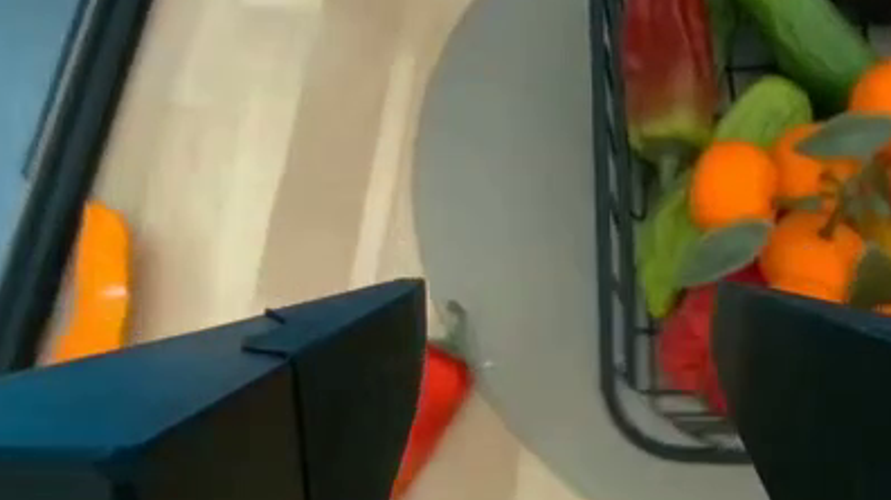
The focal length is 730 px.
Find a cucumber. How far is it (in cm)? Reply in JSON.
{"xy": [824, 50], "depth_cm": 34.9}
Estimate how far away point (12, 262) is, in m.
0.36
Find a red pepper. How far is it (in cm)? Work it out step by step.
Position in the image: (669, 70)
Opposite edges: (622, 51), (710, 43)
Span in pixels = sqrt((710 - 622)^2 + (51 - 43)^2) = 88 px
Real span ≈ 4.2 cm
Depth = focal length * real span / span in pixels = 730 * 4.2 / 88 = 34.8 cm
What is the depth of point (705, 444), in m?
0.33
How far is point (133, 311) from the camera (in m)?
0.36
